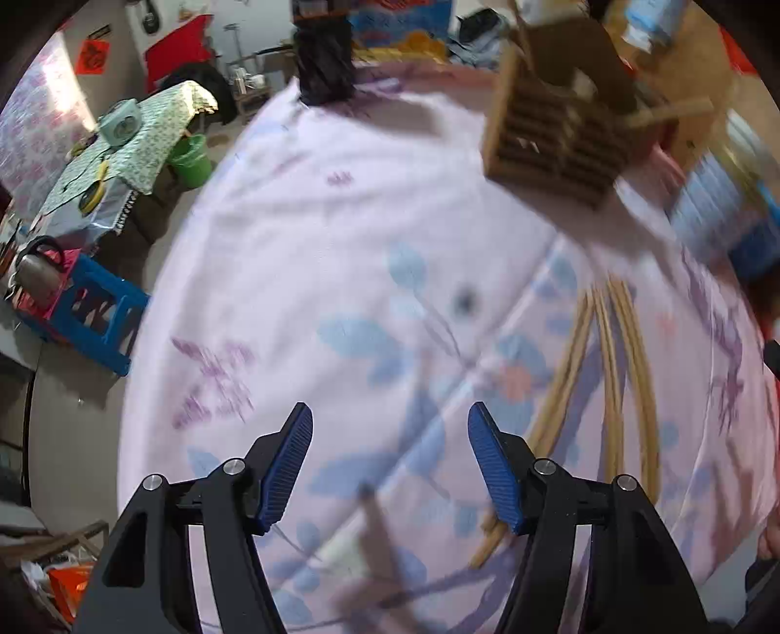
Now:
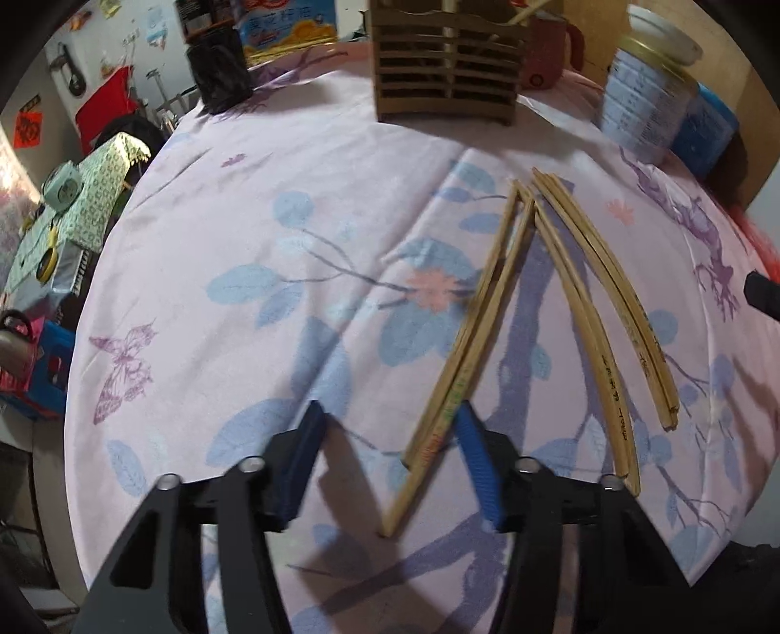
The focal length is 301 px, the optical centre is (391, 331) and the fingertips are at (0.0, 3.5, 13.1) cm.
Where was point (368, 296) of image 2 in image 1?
[465, 379]
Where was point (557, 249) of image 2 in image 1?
[610, 360]
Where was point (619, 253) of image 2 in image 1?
[653, 366]
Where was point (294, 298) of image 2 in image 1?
[405, 365]
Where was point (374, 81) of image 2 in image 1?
[491, 135]
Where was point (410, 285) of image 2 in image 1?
[499, 375]
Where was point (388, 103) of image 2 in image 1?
[500, 165]
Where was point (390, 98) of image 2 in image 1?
[503, 161]
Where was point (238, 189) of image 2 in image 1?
[348, 220]
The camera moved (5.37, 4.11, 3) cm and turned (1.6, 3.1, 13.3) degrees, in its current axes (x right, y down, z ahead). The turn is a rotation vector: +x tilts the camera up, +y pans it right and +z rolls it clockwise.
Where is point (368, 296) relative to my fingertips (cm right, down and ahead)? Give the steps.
Same point in image 1: (465, 379)
Lens distortion: small
With the camera's turn undone = (465, 379) rotated by (-1.6, -3.1, -13.3) degrees = (458, 371)
Parallax in x = 458 − 368 = 90 px
Pixels from centre = 458 − 391 = 67 px
Depth = (focal length × move right − pixels from centre × move ahead) ÷ parallax = (301 × 5.37 − 67 × 3) ÷ 90 = (1616.37 − 201) ÷ 90 = 1415.37 ÷ 90 = 15.7 cm
Right of the camera = (x − centre x) × depth ÷ focal length = (368 − 391) × 15.7 ÷ 301 = -1.2 cm
Down from the camera = (y − centre y) × depth ÷ focal length = (296 − 331) × 15.7 ÷ 301 = -1.8 cm
Offset = (right, down, depth) − fingertips = (-1.2, -1.8, 15.7) − (0.0, 3.5, 13.1) = (-1.2, -5.3, 2.6) cm
Would closing now pinch that exact spot? no
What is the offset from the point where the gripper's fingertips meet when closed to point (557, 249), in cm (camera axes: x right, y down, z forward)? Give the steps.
Same point in image 1: (610, 360)
Lens distortion: too large to triangulate
Depth ≈ 16.5 cm
Right of the camera ≈ 10.6 cm
Down from the camera ≈ -5.2 cm
Offset = (right, down, depth) − fingertips = (10.6, -5.2, 16.5) − (0.0, 3.5, 13.1) = (10.6, -8.7, 3.4) cm
Would closing now pinch that exact spot? no
